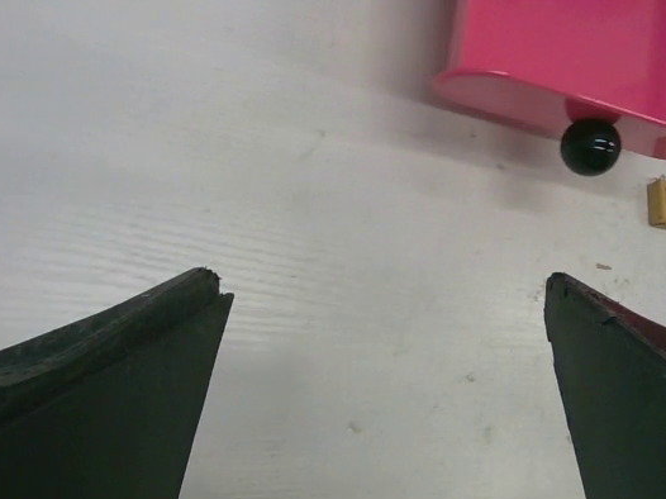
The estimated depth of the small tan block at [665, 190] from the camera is 38.4 centimetres.
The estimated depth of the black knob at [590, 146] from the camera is 27.5 centimetres.
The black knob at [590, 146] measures 2.9 centimetres across.
